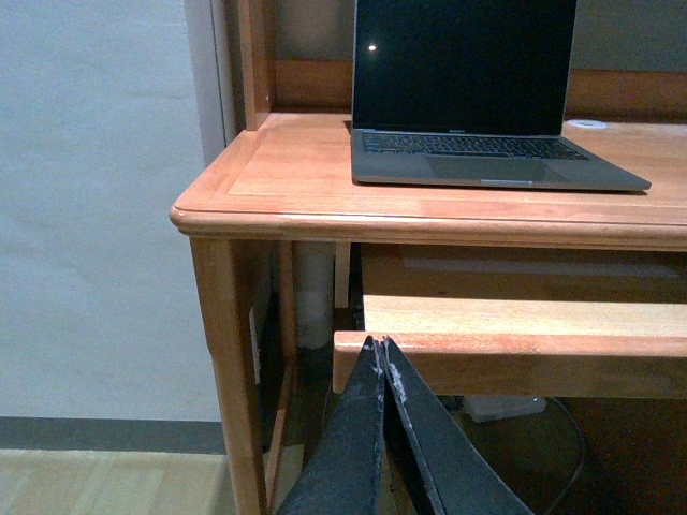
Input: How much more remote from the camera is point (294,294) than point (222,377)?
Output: Point (294,294) is farther by 23.2 inches.
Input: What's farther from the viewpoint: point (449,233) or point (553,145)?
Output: I think point (553,145).
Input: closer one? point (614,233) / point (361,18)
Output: Point (614,233), I think.
